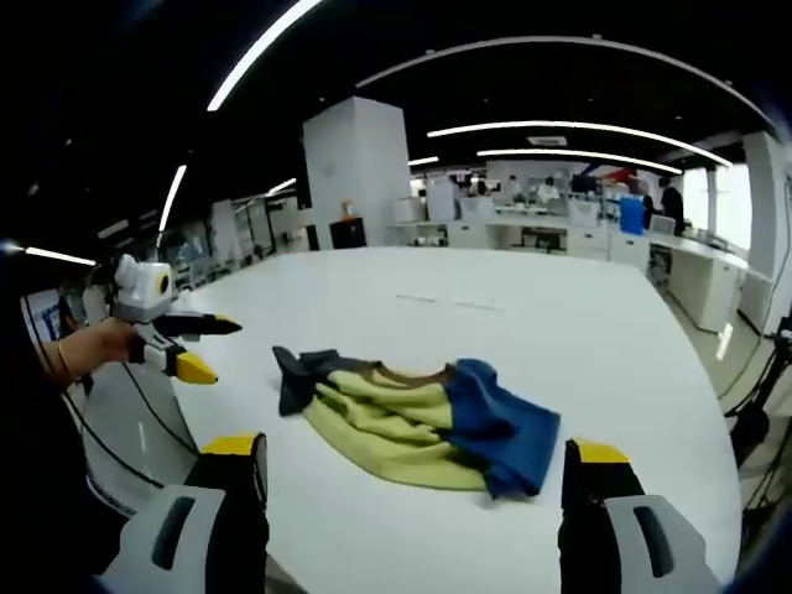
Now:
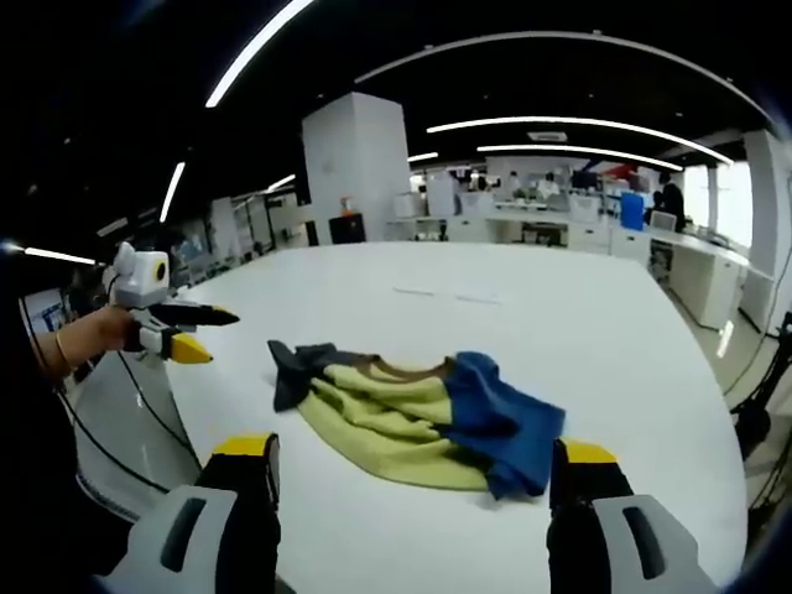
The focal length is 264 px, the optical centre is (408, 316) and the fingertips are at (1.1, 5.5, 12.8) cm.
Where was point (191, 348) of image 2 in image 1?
[196, 368]
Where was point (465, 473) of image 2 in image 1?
[465, 474]
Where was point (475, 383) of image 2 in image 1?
[475, 388]
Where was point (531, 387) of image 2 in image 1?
[527, 392]
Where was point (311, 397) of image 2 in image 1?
[315, 402]
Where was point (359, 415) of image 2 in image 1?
[363, 419]
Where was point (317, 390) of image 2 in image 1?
[321, 395]
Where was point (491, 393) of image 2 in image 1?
[489, 399]
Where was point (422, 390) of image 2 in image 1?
[423, 395]
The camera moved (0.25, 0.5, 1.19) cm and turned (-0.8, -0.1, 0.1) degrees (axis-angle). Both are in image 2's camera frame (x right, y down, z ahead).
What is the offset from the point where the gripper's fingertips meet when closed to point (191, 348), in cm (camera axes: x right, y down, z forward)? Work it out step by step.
In image 1: (196, 368)
Lens distortion: too large to triangulate
Estimated depth ≈ 19.0 cm
Right of the camera ≈ -21.2 cm
Down from the camera ≈ 3.1 cm
From the fingertips = (right, down, depth) − fingertips = (-21.2, 3.1, 19.0) − (1.1, 5.5, 12.8) = (-22.3, -2.4, 6.2) cm
Between the fingers? no
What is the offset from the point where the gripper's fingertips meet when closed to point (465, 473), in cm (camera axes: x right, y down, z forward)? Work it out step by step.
In image 1: (465, 474)
Lens distortion: too large to triangulate
Estimated depth ≈ 20.6 cm
Right of the camera ≈ 5.2 cm
Down from the camera ≈ 14.3 cm
From the fingertips = (right, down, depth) − fingertips = (5.2, 14.3, 20.6) − (1.1, 5.5, 12.8) = (4.1, 8.8, 7.8) cm
Between the fingers? no
